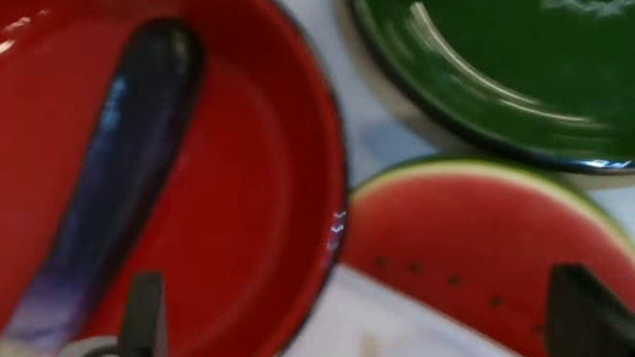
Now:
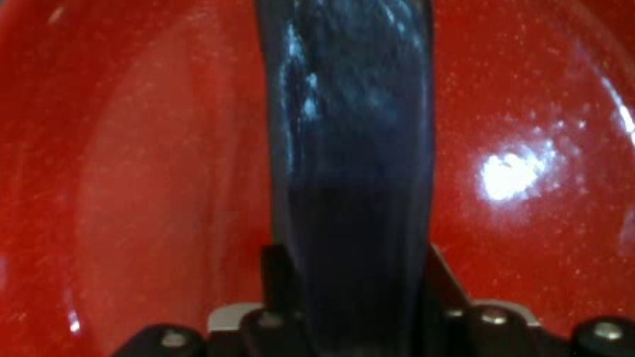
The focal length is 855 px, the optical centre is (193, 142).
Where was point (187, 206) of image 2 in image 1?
[18, 159]
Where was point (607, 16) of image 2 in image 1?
[255, 70]
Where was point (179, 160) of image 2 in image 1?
[18, 132]
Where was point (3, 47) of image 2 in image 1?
out of view
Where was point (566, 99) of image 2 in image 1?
[232, 115]
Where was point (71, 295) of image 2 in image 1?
out of view
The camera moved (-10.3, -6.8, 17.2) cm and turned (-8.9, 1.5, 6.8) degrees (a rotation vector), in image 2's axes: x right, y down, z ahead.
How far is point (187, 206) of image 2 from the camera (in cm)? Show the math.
In image 1: (18, 159)
Lens distortion: small
With the camera's turn undone = (18, 159) rotated by (8.9, -1.5, -6.8) degrees = (-11, 48)
Shift in x = -11 - 187 = -198 px
Pixels from centre = -11 - 193 = -204 px
Depth = (focal length · move right - pixels from centre · move ahead) / shift = (855 · (-10.3) - (-204) · 17.2) / (-198) = (-8806.5 - (-3508.8)) / (-198) = -5297.7 / (-198) = 26.8 cm
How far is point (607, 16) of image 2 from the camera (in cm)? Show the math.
In image 1: (255, 70)
Lens distortion: small
With the camera's turn undone = (255, 70) rotated by (8.9, -1.5, -6.8) degrees = (217, -72)
Shift in x = 217 - 607 = -390 px
Pixels from centre = 217 - 193 = 24 px
Depth = (focal length · move right - pixels from centre · move ahead) / shift = (855 · (-10.3) - 24 · 17.2) / (-390) = (-8806.5 - 412.8) / (-390) = -9219.3 / (-390) = 23.6 cm
